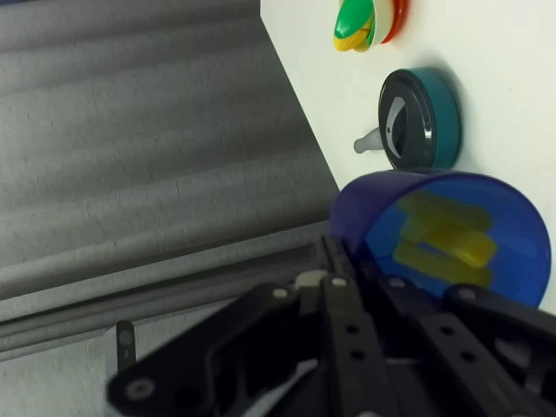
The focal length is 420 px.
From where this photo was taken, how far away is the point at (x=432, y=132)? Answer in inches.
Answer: It's roughly 15.5in from the lens.
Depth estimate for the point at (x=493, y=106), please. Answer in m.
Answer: 0.371m, roughly.
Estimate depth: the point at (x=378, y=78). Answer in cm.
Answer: About 55.0cm.
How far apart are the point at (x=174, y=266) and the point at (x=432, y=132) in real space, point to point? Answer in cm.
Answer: Estimated: 91.3cm.
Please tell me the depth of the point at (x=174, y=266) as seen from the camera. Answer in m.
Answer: Around 1.166m.
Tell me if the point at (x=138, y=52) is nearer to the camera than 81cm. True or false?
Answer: false
